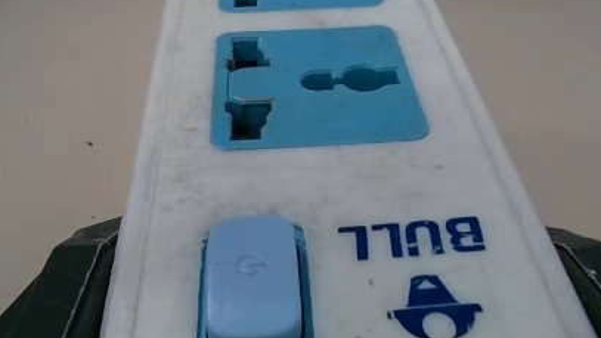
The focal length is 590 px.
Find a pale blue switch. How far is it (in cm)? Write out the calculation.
Location: (253, 303)
Edge pixels: (203, 290), (299, 285)
Span in pixels = √((299 - 203)² + (290 - 285)²) = 96 px
Physical span ≈ 1.0 cm
Depth = focal length · physical span / span in pixels = 590 · 1.0 / 96 = 6.1 cm
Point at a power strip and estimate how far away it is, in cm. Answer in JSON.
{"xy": [344, 307], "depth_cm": 6.5}
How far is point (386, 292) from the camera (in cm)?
6.6
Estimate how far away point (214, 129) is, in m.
0.086
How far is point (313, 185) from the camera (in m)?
0.077
